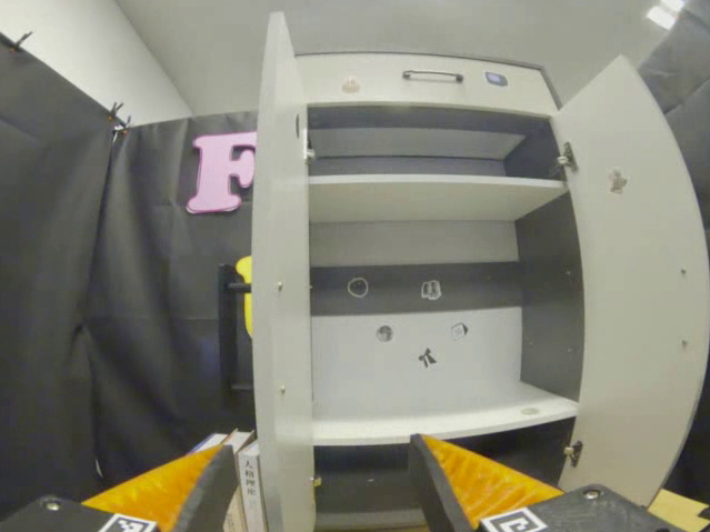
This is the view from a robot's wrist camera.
Any idea how far pixel (x=375, y=377) is from pixel (x=193, y=241) (inches)? Return JSON.
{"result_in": 26.4}

Please compare pixel (x=360, y=101) and pixel (x=365, y=156) and say which is nearer to the camera. Return JSON.
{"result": "pixel (x=360, y=101)"}

Identify the one closer to the camera: pixel (x=192, y=71) or pixel (x=193, y=241). Return JSON.
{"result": "pixel (x=193, y=241)"}

